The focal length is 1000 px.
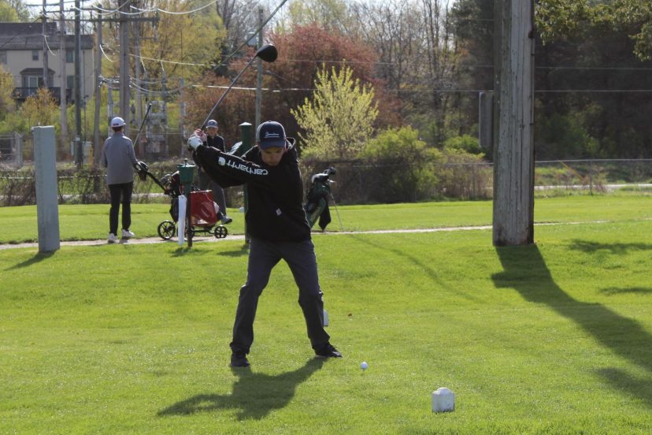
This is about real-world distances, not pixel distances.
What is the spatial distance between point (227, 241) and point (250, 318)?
32.2 feet

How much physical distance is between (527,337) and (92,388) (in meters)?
4.36

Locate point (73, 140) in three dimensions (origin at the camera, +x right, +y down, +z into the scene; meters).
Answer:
(-17.07, -5.20, 67.58)

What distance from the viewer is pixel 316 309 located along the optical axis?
857 cm

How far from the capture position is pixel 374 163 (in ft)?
141

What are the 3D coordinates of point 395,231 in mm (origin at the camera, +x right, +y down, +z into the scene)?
(1438, 283, 20616)

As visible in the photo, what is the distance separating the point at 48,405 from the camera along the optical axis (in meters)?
6.83

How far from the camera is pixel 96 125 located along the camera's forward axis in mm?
57476

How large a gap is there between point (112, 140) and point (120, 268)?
2944 mm

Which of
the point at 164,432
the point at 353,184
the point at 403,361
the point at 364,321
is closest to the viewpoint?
the point at 164,432

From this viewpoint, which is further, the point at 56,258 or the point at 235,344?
the point at 56,258

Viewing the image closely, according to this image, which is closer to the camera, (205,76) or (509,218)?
(509,218)

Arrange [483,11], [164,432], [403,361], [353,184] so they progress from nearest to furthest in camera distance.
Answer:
[164,432] < [403,361] < [353,184] < [483,11]

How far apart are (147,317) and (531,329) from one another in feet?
17.3

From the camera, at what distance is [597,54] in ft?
221

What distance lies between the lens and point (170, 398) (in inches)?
274

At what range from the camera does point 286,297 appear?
46.4 feet

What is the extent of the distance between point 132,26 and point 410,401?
7245 cm

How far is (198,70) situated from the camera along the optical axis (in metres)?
79.4

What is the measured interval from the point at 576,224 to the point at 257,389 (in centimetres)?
1563

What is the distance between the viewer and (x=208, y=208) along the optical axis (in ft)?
60.5

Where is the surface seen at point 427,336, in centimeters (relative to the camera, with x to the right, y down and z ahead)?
(103, 119, 1009)

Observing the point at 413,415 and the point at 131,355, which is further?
the point at 131,355
